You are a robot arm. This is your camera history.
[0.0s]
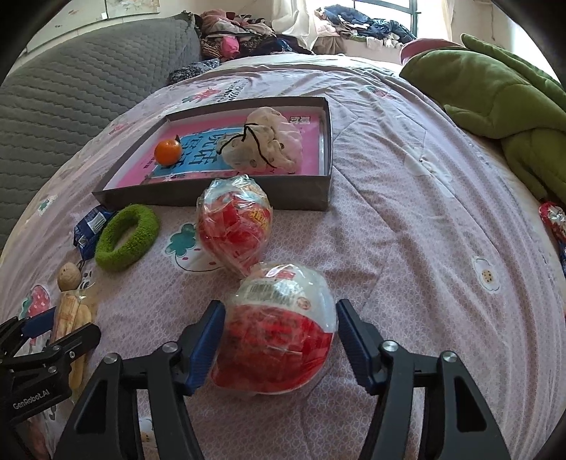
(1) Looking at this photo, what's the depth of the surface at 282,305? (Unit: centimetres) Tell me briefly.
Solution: I'd estimate 8.4 centimeters.
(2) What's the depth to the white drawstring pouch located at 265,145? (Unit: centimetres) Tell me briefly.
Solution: Looks like 18.6 centimeters.
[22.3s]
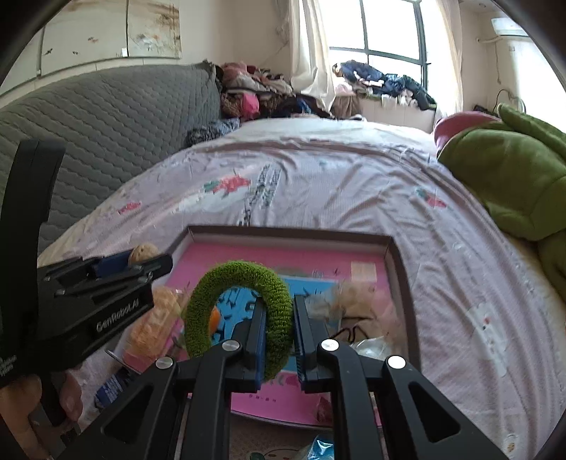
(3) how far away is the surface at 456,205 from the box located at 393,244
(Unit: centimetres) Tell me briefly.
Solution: Just about 27.0 centimeters.
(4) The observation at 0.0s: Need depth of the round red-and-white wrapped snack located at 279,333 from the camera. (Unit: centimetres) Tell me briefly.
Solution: It's 7.8 centimeters away.
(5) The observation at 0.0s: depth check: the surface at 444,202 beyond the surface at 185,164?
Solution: No.
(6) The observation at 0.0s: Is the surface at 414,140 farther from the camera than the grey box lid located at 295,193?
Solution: Yes.
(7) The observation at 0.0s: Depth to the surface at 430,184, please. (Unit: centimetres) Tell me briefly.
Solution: Somewhere near 18.2 centimeters.
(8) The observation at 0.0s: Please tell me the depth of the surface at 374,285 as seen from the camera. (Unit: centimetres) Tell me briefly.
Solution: I'd estimate 13.2 centimeters.
